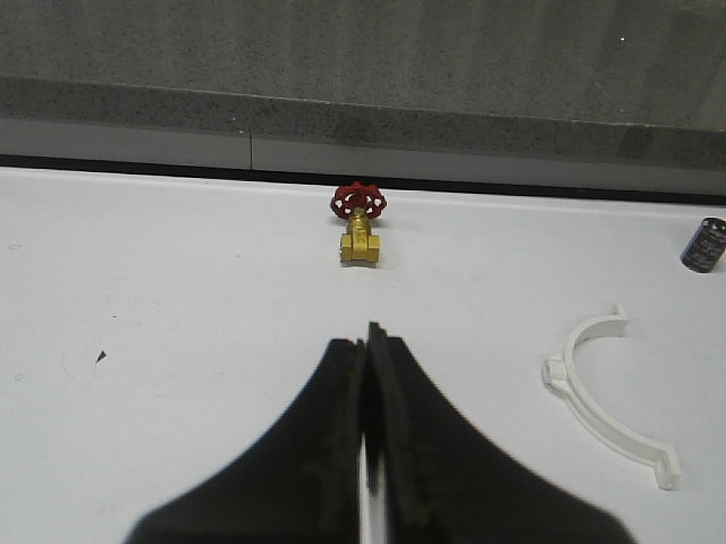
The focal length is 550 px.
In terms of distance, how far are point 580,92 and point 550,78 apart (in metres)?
0.037

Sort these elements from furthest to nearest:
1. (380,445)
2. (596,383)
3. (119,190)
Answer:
(119,190) > (596,383) > (380,445)

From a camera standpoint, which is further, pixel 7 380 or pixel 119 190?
pixel 119 190

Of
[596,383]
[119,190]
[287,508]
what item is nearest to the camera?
[287,508]

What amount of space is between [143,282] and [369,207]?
209mm

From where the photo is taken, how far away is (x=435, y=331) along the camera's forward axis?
44.5 centimetres

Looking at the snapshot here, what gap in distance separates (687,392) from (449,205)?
269 mm

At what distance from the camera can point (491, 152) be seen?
1.855ft

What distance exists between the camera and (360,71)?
0.579 meters

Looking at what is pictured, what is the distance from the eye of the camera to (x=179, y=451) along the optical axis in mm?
348

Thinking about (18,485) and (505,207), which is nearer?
(18,485)

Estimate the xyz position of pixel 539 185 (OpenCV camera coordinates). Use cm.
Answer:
(19.0, -6.7, 60.5)

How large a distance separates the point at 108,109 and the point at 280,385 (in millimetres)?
315

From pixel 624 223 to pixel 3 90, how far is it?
609mm

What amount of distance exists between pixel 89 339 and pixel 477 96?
409 mm

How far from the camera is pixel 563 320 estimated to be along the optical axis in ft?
1.536

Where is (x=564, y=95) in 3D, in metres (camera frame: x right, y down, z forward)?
(0.205, -0.155, 0.574)

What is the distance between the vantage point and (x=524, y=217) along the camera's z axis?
1.887 ft

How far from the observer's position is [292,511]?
0.060 m

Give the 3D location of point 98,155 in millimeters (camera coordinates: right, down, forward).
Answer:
(-267, -91, 563)

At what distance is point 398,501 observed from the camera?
6.8 centimetres

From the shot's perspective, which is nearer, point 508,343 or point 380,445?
point 380,445

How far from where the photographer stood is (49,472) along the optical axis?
13.03 inches
